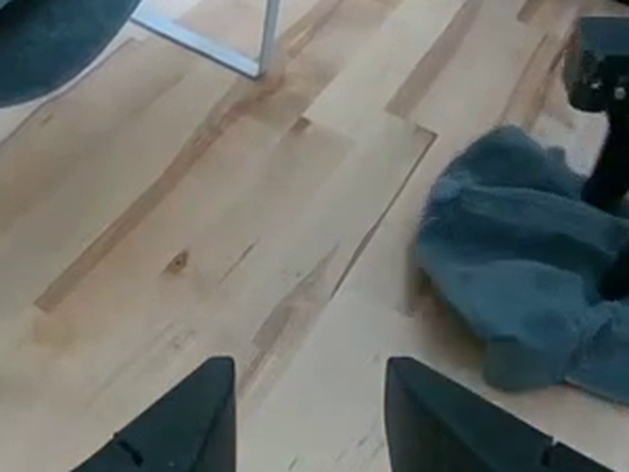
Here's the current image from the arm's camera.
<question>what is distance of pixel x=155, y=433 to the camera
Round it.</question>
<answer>about 0.07 m</answer>
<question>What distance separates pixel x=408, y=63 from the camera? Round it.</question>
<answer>about 0.61 m</answer>
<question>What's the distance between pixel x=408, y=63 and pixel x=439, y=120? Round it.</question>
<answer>about 0.07 m</answer>
